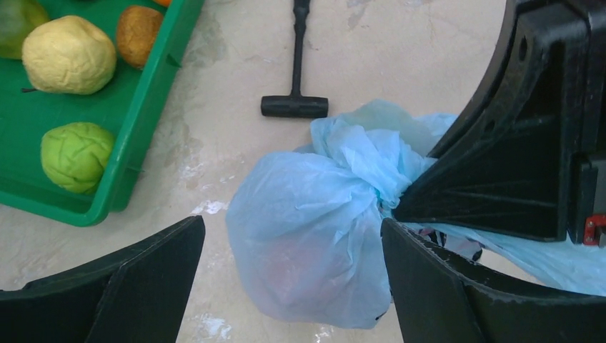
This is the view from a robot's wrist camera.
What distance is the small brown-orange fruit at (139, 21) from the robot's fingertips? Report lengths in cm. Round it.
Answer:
30 cm away.
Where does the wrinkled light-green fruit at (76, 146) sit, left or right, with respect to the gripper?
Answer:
Left, that's it.
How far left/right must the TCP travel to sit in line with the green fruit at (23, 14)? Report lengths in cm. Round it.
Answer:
About 28 cm to the left, I think.
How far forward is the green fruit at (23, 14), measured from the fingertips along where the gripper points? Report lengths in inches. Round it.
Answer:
10 in ahead.
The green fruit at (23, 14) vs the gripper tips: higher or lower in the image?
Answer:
In the image, the green fruit at (23, 14) appears higher than the gripper tips.
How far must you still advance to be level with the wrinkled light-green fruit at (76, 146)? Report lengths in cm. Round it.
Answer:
About 12 cm along the axis.
